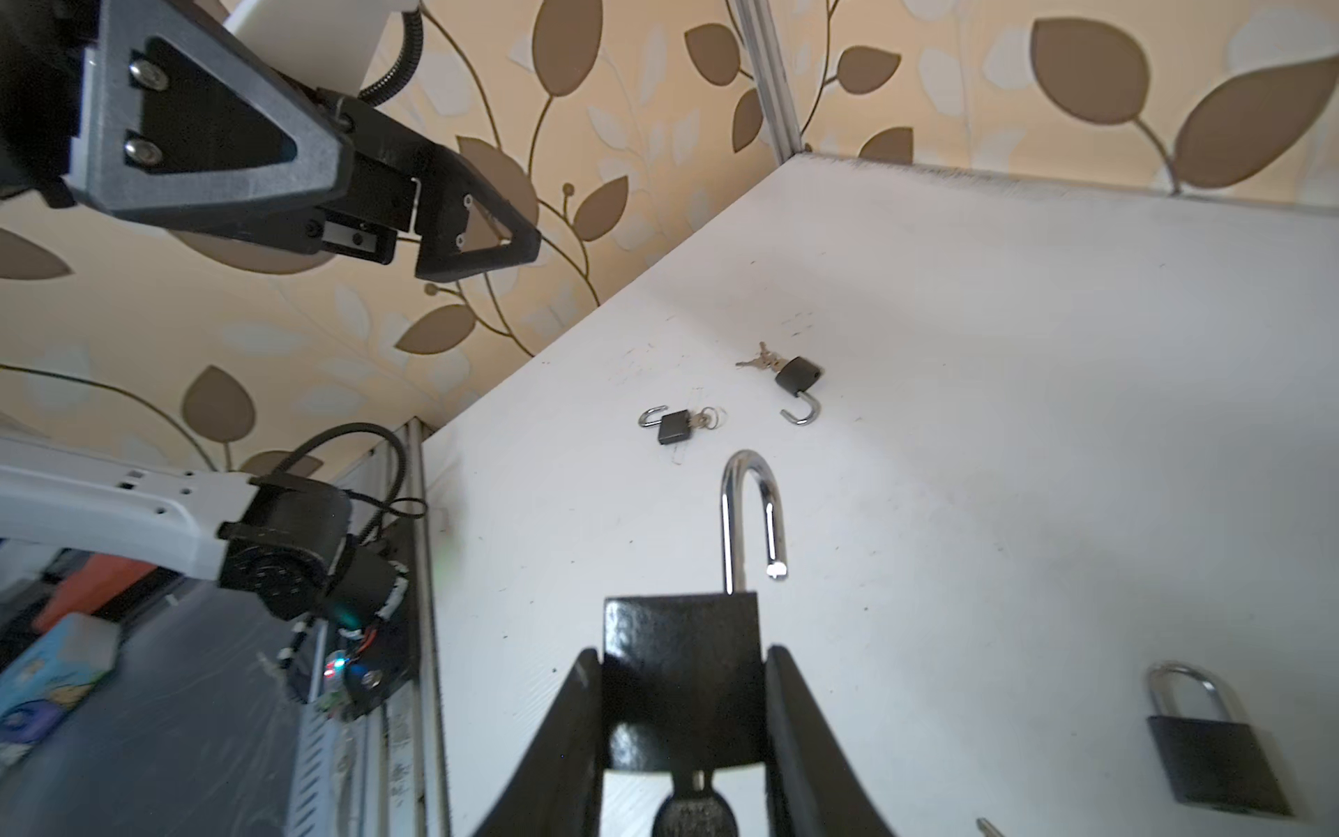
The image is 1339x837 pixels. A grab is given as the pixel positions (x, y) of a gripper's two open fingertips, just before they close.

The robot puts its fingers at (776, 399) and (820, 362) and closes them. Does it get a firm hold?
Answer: Yes

